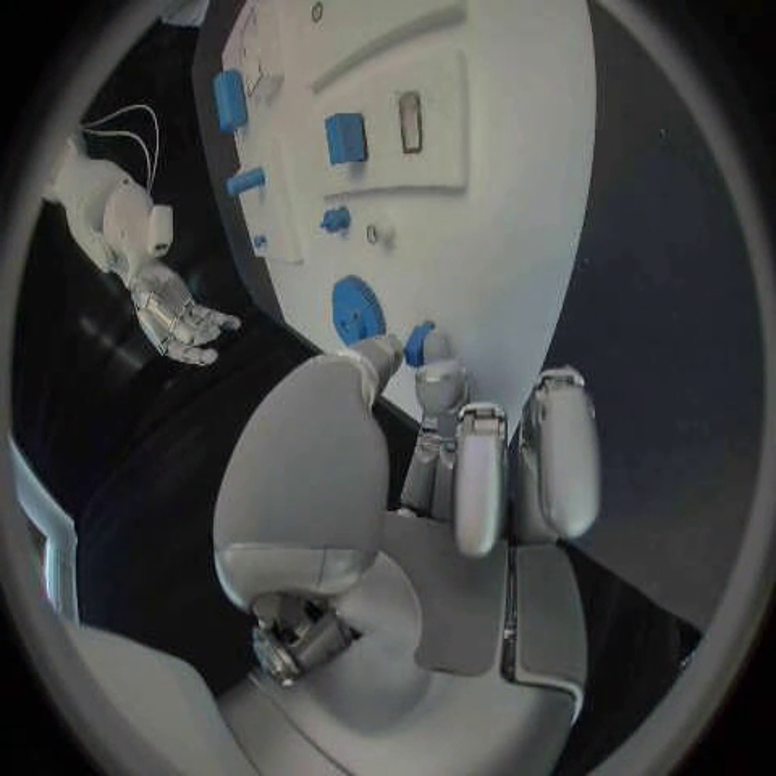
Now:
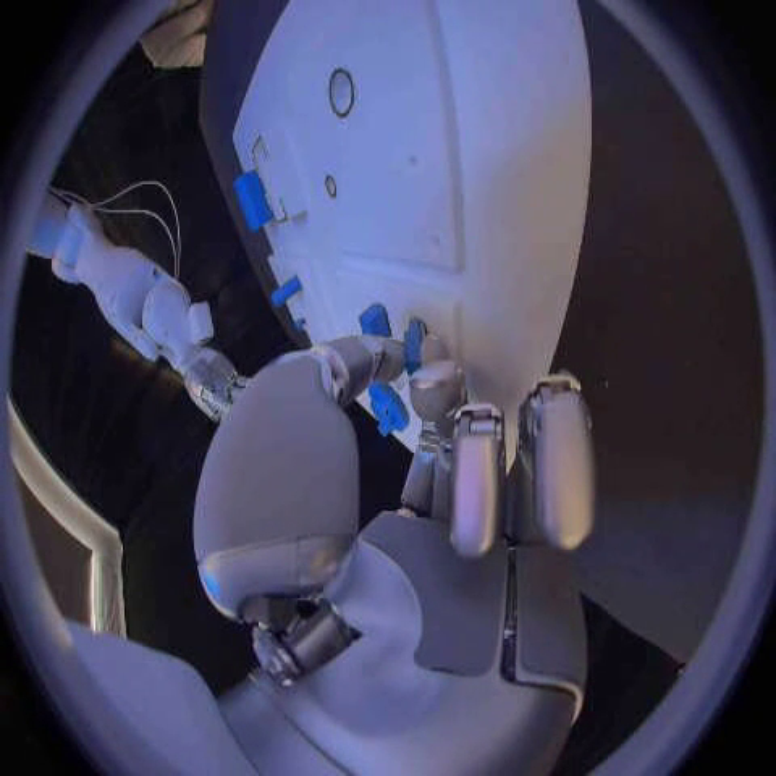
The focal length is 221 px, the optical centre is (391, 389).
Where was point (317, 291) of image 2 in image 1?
[281, 178]
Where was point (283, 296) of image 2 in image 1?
[240, 185]
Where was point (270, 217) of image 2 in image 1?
[245, 116]
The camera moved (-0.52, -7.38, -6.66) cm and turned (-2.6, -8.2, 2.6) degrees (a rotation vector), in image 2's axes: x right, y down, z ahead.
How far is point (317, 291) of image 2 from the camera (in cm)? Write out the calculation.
Match in image 1: (281, 178)
Lens distortion: too large to triangulate
Estimated depth ~ 22.8 cm
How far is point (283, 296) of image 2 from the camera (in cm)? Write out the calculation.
Match in image 1: (240, 185)
Lens distortion: too large to triangulate
Estimated depth ~ 22.8 cm
